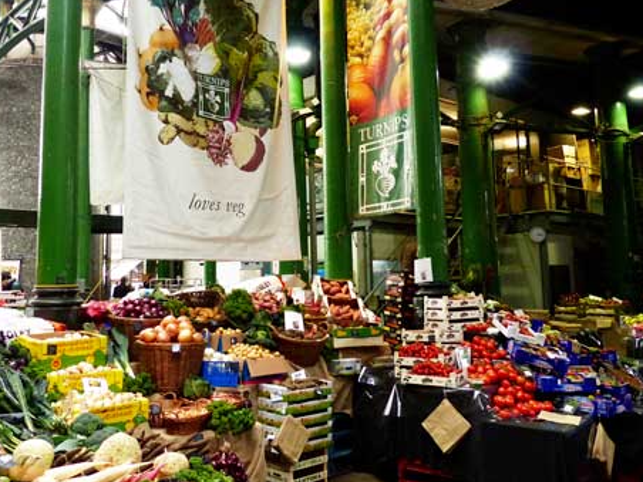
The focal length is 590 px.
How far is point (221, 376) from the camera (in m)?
4.42
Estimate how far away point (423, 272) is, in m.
6.19
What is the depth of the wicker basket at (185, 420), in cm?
371.9
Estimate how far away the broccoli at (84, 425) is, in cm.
316.0
